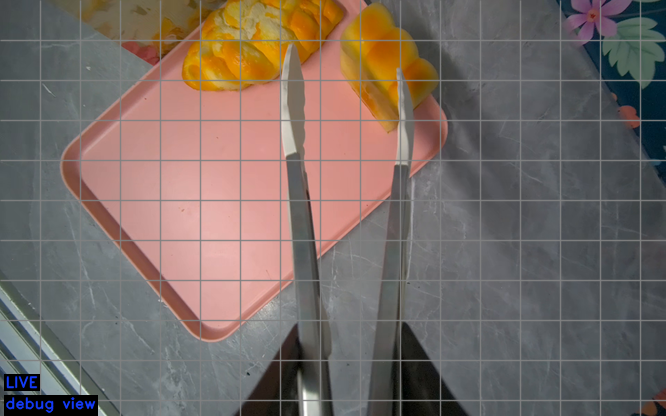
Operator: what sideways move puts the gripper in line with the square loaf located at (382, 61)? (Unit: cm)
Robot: right 3.2 cm
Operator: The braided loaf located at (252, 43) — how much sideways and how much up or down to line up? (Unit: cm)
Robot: left 9.6 cm / up 11.6 cm
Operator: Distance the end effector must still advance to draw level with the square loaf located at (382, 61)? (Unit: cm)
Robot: approximately 17.3 cm
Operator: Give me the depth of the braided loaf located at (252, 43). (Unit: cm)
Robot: approximately 23.8 cm
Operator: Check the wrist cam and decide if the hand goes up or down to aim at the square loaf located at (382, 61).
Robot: up
